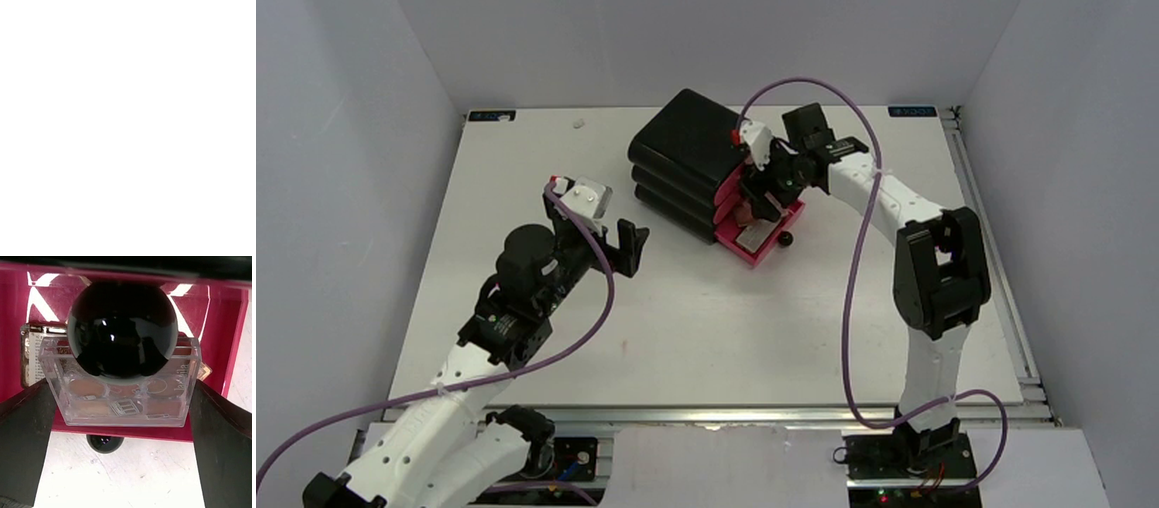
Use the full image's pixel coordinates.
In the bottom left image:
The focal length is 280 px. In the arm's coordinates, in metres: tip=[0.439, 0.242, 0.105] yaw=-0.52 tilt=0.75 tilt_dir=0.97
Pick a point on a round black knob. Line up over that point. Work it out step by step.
Round black knob: at (122, 329)
Going straight down, the gripper lands at: (122, 385)
Offset right in the image ≈ -0.002 m
Offset up in the image ≈ 0.034 m
Image right, in the arm's axes = (cos(yaw), sin(yaw)) = (cos(-0.52), sin(-0.52)) = (0.868, -0.497)
Image up, in the arm's axes = (-sin(yaw), cos(yaw)) = (0.497, 0.868)
Move = offset right × image right + offset up × image up = -0.002 × (0.868, -0.497) + 0.034 × (0.497, 0.868) = (0.015, 0.031) m
Target = tip + move = (0.439, 0.242) + (0.015, 0.031) = (0.454, 0.273) m
Length of the move = √(0.015² + 0.031²) = 0.034 m
Lined up before moving (within 0.02 m)? 0.034 ≥ 0.02, so no
